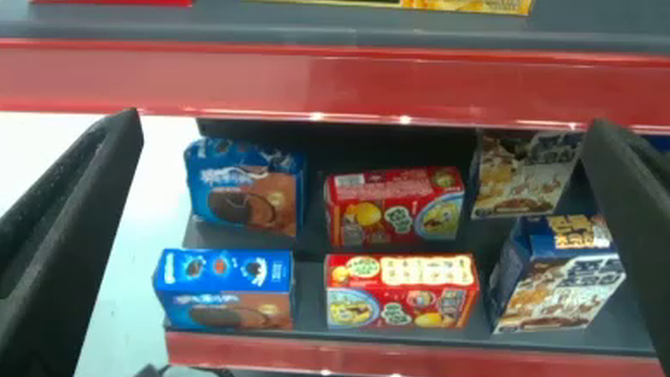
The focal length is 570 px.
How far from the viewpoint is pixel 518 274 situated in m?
0.53

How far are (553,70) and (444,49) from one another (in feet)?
0.18

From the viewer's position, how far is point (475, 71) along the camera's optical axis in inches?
11.57

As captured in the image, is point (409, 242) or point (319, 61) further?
point (409, 242)

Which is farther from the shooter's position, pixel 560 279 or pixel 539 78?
pixel 560 279

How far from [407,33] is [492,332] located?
0.41 m

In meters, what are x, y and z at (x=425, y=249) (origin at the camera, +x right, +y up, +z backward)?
(0.104, -0.071, -0.674)

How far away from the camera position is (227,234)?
26.83 inches

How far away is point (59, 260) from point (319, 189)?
0.58 m

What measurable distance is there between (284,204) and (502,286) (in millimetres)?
246

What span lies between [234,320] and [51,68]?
35.5cm

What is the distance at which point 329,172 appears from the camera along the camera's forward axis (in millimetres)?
650

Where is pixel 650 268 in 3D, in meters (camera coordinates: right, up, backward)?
(0.056, -0.014, -0.104)

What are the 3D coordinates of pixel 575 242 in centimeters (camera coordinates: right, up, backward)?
(20.9, -4.7, -51.0)

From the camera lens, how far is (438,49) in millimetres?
294

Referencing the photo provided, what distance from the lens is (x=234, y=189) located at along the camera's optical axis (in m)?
0.64

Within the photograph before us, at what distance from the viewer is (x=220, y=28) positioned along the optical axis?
297 millimetres

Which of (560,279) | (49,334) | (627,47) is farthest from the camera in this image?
(560,279)

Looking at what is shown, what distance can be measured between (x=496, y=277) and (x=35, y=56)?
461 millimetres

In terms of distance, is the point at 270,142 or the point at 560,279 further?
the point at 270,142

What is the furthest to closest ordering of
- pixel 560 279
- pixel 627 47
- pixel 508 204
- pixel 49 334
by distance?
pixel 508 204, pixel 560 279, pixel 627 47, pixel 49 334

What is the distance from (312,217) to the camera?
68.6cm

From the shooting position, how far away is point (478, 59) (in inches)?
11.44
